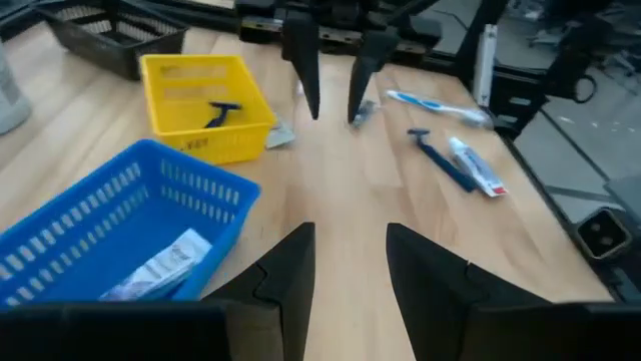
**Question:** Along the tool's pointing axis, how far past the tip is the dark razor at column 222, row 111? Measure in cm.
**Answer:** 30.3 cm

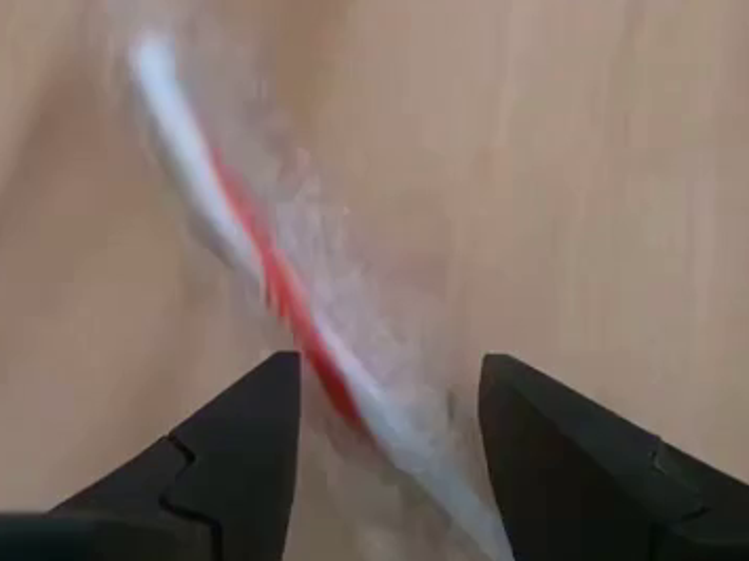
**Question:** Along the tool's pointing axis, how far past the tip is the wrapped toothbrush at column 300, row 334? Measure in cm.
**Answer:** 1.3 cm

